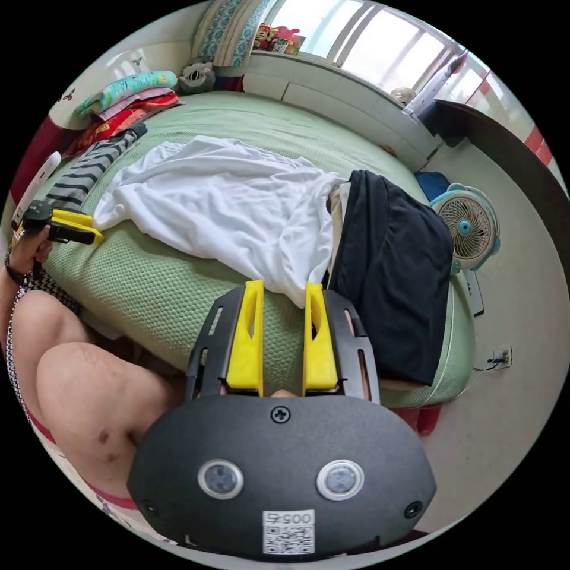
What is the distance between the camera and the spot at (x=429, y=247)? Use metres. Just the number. 0.239
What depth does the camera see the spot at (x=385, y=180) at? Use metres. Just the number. 0.251
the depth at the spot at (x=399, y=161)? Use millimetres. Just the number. 993
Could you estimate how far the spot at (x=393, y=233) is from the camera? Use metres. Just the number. 0.218
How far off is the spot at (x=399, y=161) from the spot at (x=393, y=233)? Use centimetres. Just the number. 151.4
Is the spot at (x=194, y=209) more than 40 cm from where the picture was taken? no
